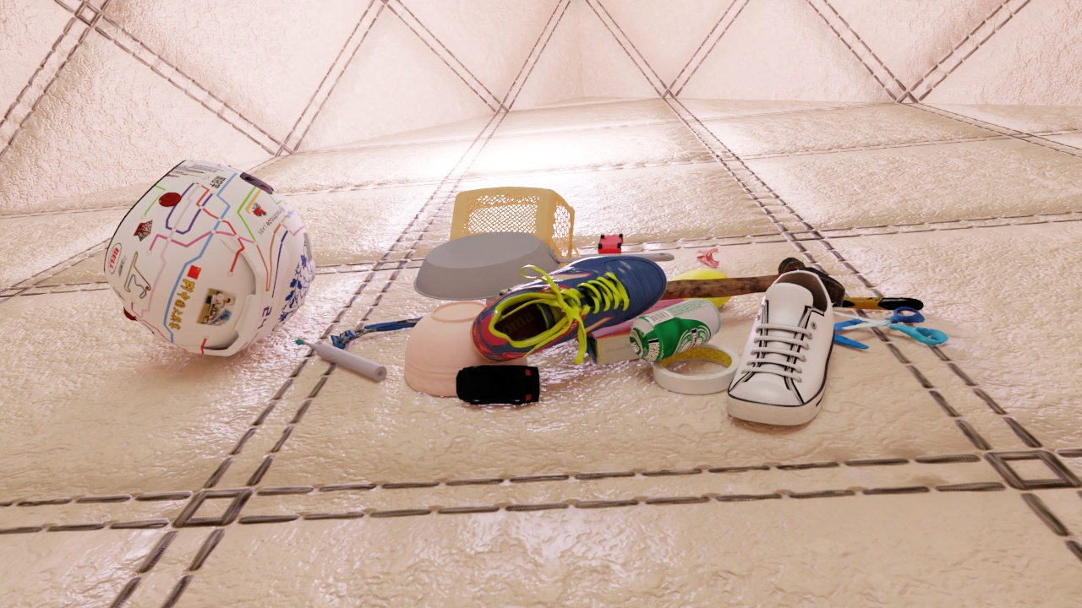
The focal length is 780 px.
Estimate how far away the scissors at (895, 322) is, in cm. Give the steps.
Opposite edges: (833, 339), (945, 333)
True span across the line of sight ≈ 13.3 cm
Span in the image = √((945 − 833)² + (339 − 333)²) = 112 px
Distance from the camera = focal length × true span / span in the image = 780 × 13.3 / 112 = 92.6 cm
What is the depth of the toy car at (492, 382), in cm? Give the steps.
Opposite edges: (456, 384), (540, 384)
True span across the line of sight ≈ 9.1 cm
Span in the image = 540 − 456 = 84 px
Distance from the camera = focal length × true span / span in the image = 780 × 9.1 / 84 = 84.5 cm
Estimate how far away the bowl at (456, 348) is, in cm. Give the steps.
Opposite edges: (404, 376), (526, 364)
True span across the line of sight ≈ 14.5 cm
Span in the image = √((526 − 404)² + (376 − 364)²) = 123 px
Distance from the camera = focal length × true span / span in the image = 780 × 14.5 / 123 = 92.0 cm
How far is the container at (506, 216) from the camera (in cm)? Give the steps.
Opposite edges: (453, 207), (573, 229)
True span across the line of sight ≈ 19.4 cm
Span in the image = √((573 − 453)² + (229 − 207)²) = 122 px
Distance from the camera = focal length × true span / span in the image = 780 × 19.4 / 122 = 124.0 cm
